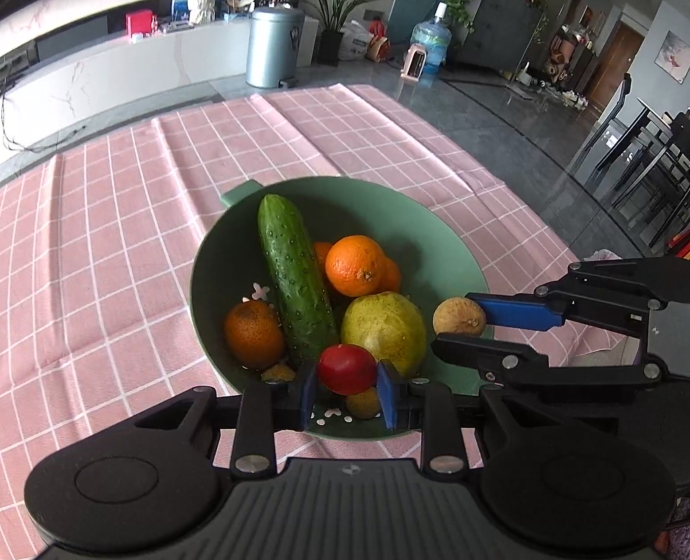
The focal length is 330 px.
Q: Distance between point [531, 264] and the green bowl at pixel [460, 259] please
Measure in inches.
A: 8 inches
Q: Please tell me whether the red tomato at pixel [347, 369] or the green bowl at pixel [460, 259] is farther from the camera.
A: The green bowl
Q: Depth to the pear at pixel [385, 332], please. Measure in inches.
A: 8 inches
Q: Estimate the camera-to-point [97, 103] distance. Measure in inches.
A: 40 inches
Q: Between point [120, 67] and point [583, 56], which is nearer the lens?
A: Point [120, 67]
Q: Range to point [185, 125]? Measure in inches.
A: 16 inches
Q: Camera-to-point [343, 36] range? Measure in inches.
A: 64 inches
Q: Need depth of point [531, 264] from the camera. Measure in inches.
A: 15 inches
